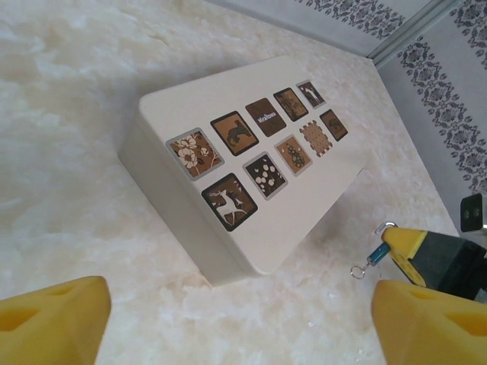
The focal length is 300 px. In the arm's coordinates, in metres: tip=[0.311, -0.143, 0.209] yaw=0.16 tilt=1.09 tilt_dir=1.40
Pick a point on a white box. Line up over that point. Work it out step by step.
White box: pixel (233, 243)
Going straight down, the gripper lands at: (109, 333)
Offset right in the image ~ 0.063 m
Offset up in the image ~ 0.062 m
Image right, in the arm's axes = (cos(yaw), sin(yaw)) = (cos(0.16), sin(0.16)) = (0.987, 0.159)
Image up, in the arm's axes = (-sin(yaw), cos(yaw)) = (-0.159, 0.987)
Move = offset right * image right + offset up * image up = 0.063 * (0.987, 0.159) + 0.062 * (-0.159, 0.987) = (0.052, 0.071) m
New position = tip + move = (0.311, -0.143) + (0.052, 0.071) = (0.363, -0.072) m
Distance to move = sqrt(0.052**2 + 0.071**2) = 0.088 m
Already lined up (within 0.02 m)? 0.088 >= 0.02, so no
